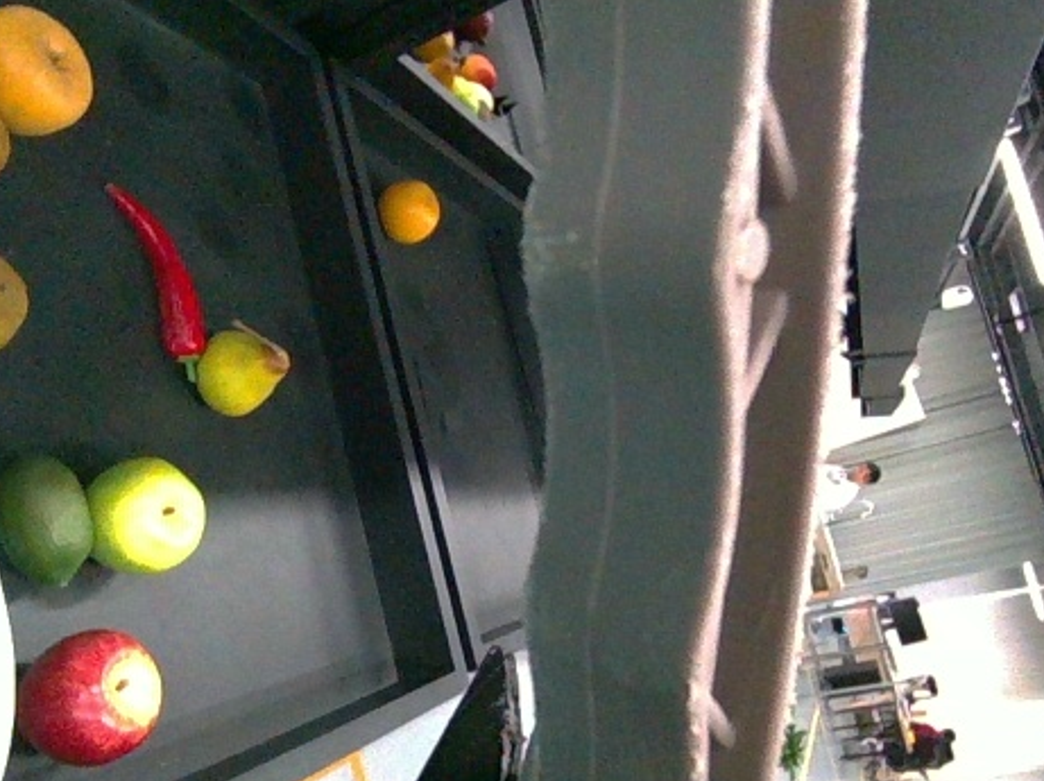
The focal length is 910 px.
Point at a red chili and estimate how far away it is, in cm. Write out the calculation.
Location: (184, 322)
Opposite edges: (135, 198), (195, 359)
Size in the image = √((195 - 135)² + (359 - 198)²) = 172 px
Physical size ≈ 13.8 cm
Depth = focal length × physical size / size in the image = 910 × 13.8 / 172 = 73.0 cm
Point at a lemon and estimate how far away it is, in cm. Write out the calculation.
Location: (243, 367)
Opposite edges: (213, 408), (262, 335)
Size in the image = √((262 - 213)² + (408 - 335)²) = 88 px
Physical size ≈ 7.4 cm
Depth = focal length × physical size / size in the image = 910 × 7.4 / 88 = 76.5 cm
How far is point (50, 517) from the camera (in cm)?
54.2
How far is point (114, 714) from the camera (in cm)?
52.3
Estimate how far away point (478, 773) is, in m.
0.077
